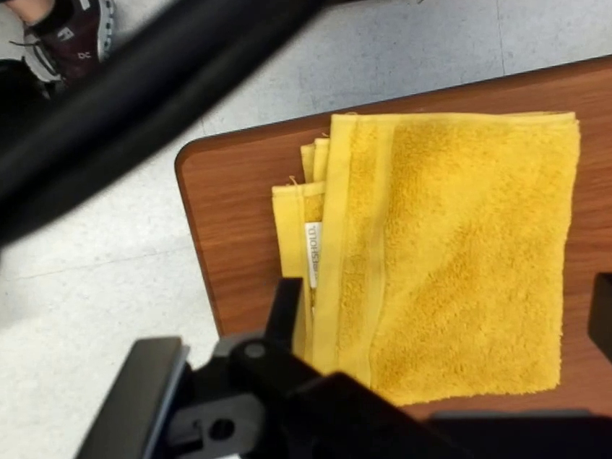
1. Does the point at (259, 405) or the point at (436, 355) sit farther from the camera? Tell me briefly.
The point at (436, 355), by depth.
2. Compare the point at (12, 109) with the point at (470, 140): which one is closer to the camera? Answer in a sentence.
The point at (470, 140) is nearer.
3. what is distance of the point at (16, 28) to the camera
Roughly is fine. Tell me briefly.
Somewhere near 1050 millimetres.
